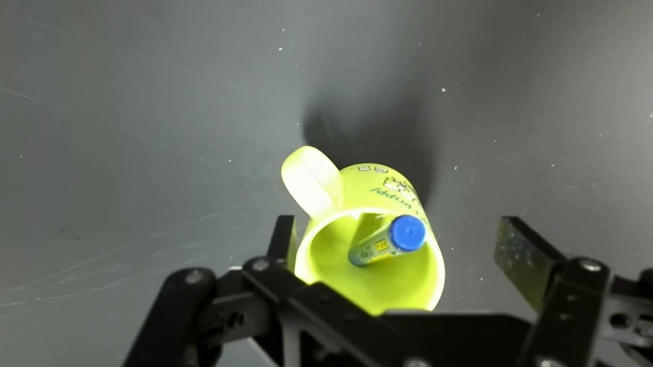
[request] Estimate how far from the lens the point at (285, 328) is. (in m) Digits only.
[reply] 0.097
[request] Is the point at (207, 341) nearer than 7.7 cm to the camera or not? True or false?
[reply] False
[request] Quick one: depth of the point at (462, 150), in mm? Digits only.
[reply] 287
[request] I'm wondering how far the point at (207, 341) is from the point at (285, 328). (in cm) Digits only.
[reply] 3.0
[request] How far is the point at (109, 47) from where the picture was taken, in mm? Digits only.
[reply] 283
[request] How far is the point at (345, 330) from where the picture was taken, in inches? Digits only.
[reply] 3.2
